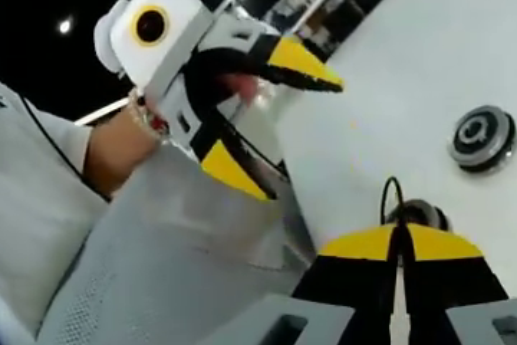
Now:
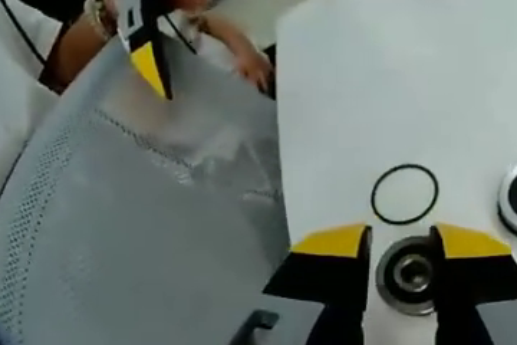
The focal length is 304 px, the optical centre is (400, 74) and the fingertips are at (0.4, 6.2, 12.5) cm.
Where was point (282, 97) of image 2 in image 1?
[294, 173]
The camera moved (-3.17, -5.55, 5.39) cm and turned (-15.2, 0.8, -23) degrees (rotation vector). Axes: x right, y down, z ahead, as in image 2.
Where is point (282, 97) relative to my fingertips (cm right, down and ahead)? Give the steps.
Same point in image 1: (294, 173)
Lens distortion: too large to triangulate
Depth by eye ≈ 32.1 cm
Right of the camera ≈ -13.2 cm
Down from the camera ≈ 2.5 cm
From the fingertips = (right, down, depth) − fingertips = (-13.2, 2.5, 32.1) − (0.4, 6.2, 12.5) = (-13.6, -3.7, 19.6) cm
If I closed now, would that point be between the fingertips? no
